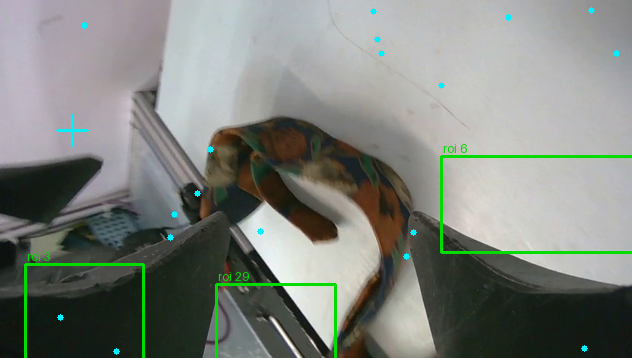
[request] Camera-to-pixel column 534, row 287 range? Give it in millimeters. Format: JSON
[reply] {"estimate_mm": 62}
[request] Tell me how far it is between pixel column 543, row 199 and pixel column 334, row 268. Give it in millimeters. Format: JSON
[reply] {"estimate_mm": 213}
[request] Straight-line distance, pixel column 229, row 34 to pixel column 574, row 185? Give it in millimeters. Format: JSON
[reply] {"estimate_mm": 349}
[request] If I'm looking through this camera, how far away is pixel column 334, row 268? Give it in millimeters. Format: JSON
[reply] {"estimate_mm": 351}
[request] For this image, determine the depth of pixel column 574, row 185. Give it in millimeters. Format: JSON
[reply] {"estimate_mm": 189}
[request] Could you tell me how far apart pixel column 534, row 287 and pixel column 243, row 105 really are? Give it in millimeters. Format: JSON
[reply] {"estimate_mm": 358}
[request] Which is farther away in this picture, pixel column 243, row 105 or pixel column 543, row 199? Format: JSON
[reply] {"estimate": "pixel column 243, row 105"}
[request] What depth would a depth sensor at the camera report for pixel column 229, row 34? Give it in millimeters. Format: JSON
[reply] {"estimate_mm": 359}
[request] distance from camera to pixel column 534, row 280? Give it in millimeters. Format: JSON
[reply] {"estimate_mm": 68}
